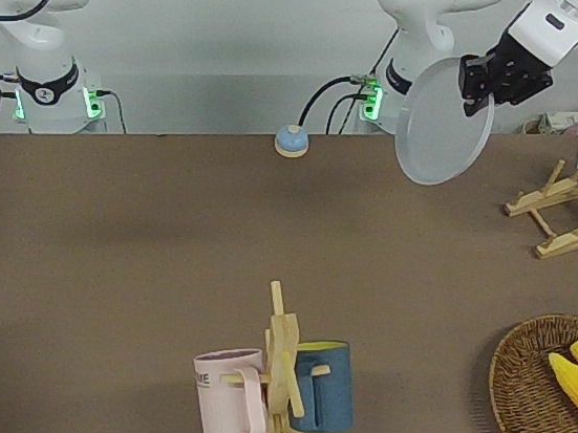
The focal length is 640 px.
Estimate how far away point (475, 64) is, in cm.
80.9
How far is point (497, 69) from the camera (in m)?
0.809
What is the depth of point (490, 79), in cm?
82.6
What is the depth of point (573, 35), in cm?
69.4
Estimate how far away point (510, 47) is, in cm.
77.0
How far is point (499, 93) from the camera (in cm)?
85.3
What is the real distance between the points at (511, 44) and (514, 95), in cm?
10.9
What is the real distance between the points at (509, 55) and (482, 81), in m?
0.075
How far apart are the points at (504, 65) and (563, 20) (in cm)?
11.0
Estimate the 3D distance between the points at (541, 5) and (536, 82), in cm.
15.9
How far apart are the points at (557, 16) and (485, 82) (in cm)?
15.3
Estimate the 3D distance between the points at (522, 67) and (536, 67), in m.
0.015
